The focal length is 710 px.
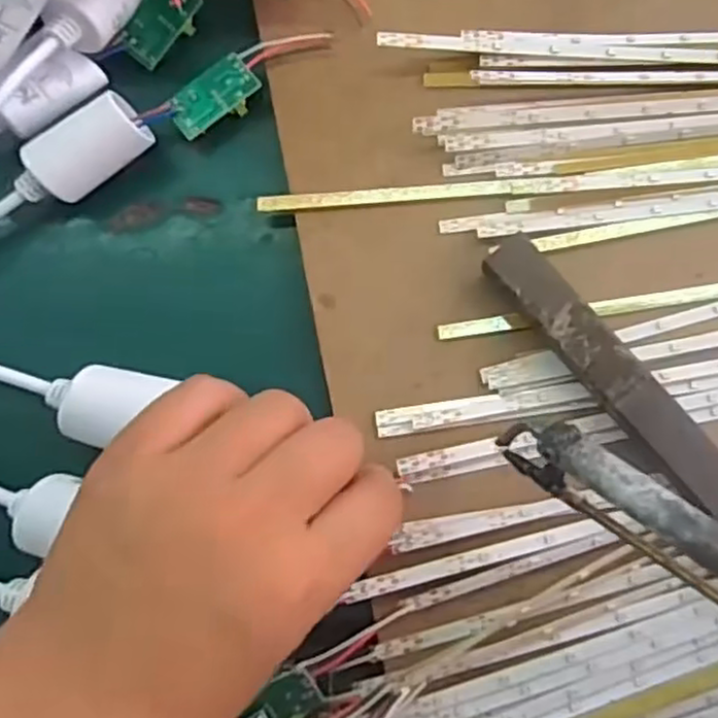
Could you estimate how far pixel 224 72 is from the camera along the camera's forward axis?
0.306m

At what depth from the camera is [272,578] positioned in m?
0.201

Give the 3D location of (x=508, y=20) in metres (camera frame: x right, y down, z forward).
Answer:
(0.068, -0.155, 0.301)

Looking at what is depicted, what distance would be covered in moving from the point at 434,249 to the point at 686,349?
11.0 centimetres

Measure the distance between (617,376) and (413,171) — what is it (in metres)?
0.121

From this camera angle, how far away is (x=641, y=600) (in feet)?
0.861

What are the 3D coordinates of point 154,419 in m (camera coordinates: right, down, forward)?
(-0.058, 0.016, 0.228)

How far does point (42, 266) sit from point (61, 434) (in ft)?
0.257

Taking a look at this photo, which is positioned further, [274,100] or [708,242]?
[274,100]

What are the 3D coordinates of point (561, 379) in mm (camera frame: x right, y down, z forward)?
(82, 7, 275)

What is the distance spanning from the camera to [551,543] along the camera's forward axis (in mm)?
267

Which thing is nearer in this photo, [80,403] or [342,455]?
[342,455]

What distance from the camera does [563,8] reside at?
0.976 ft

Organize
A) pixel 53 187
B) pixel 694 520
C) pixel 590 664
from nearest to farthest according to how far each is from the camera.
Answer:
pixel 694 520 → pixel 590 664 → pixel 53 187

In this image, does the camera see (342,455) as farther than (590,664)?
No

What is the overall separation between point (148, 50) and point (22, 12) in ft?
0.165

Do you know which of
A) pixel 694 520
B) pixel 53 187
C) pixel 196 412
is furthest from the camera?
pixel 53 187

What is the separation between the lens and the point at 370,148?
0.987 ft

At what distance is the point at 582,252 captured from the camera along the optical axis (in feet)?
0.920

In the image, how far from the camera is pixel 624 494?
0.669ft

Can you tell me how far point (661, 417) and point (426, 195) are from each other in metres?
0.131

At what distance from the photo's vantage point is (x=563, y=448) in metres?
0.218

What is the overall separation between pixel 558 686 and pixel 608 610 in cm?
3.2
